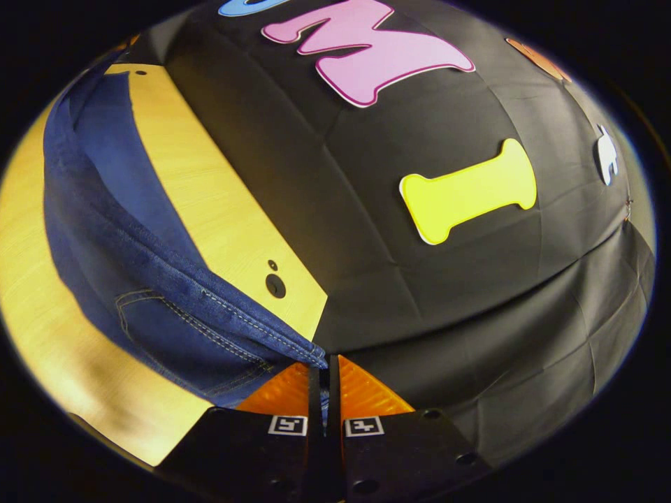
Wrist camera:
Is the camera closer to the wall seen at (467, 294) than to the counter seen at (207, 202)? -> no
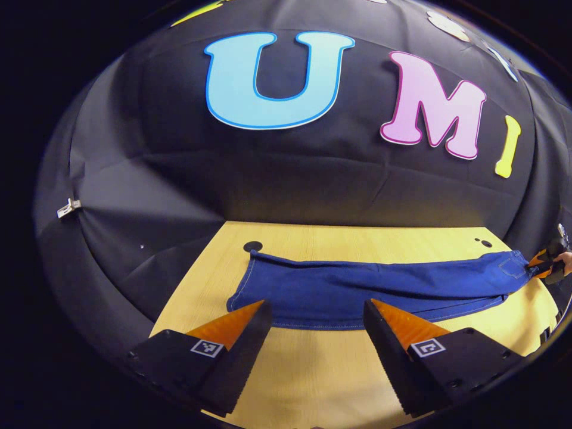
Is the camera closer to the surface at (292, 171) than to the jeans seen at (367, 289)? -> no
